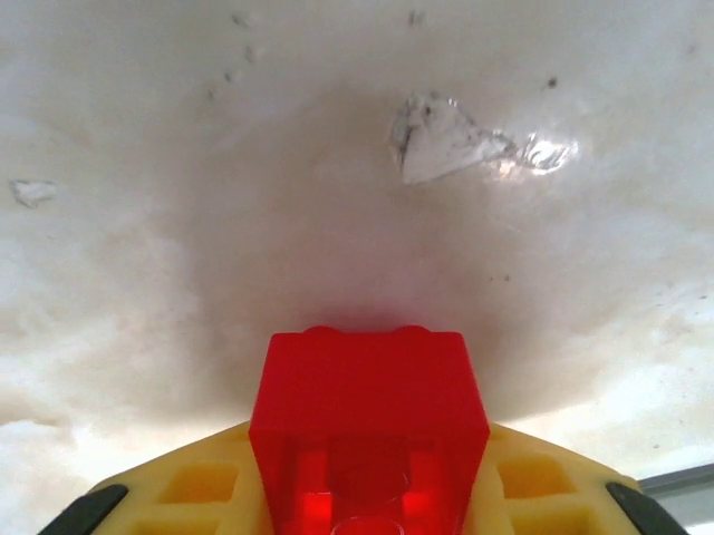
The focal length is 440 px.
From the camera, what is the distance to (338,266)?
76mm

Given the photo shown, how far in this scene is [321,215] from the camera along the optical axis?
0.07 meters

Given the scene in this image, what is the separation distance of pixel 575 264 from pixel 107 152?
0.08 m

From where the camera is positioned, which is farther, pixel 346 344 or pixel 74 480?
pixel 74 480

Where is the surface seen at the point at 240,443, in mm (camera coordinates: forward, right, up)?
(76, -20, -30)

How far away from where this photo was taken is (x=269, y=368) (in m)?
0.07

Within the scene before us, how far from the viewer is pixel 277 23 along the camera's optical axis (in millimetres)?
56

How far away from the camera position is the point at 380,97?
0.199 ft

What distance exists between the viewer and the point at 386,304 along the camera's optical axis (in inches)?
3.16

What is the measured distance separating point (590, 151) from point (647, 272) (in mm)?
27

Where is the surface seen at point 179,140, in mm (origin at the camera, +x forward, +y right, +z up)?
(64, -26, 19)

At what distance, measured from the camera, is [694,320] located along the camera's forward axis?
0.267ft

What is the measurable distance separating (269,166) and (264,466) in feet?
0.15

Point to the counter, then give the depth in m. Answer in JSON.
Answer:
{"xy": [335, 167], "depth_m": 0.066}

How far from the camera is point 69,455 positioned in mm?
106

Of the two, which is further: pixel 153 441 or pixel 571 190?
pixel 153 441

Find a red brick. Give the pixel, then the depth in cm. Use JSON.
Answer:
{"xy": [368, 412], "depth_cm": 6.0}

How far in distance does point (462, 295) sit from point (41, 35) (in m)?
0.07

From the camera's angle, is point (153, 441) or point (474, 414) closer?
point (474, 414)
